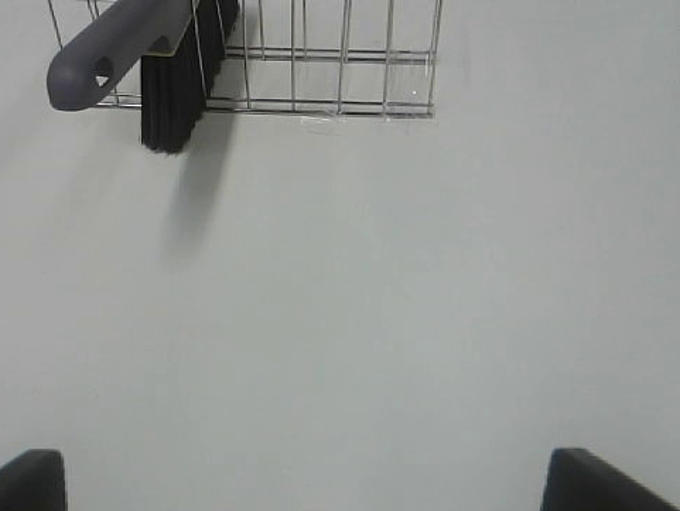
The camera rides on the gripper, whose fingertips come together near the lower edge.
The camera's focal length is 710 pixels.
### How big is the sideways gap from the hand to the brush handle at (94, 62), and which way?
10.5 centimeters to the left or so.

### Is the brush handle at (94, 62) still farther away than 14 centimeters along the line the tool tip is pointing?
yes

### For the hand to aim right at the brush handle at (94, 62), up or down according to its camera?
Move up in the image.

